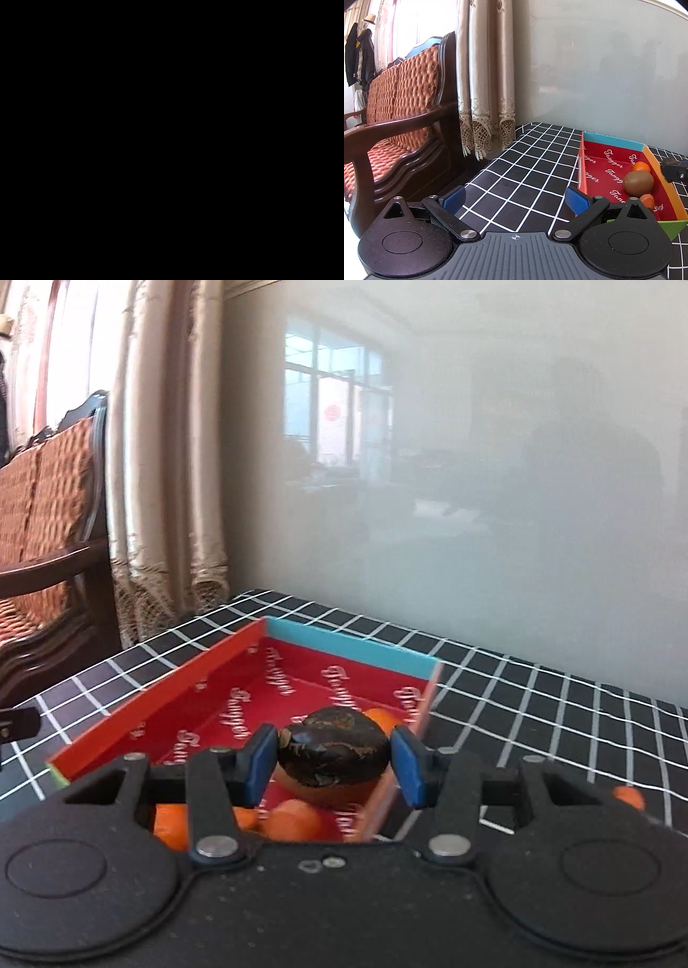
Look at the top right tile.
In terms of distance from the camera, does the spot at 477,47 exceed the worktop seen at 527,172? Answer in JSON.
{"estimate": true}

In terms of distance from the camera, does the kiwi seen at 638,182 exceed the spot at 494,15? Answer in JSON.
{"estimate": false}

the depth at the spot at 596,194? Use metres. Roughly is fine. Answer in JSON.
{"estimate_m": 0.24}

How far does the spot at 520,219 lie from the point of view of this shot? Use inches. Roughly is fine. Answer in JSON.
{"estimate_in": 8}

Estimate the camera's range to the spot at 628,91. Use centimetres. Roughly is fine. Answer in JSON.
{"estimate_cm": 41}

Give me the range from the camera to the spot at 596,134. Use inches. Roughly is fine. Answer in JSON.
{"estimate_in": 13}

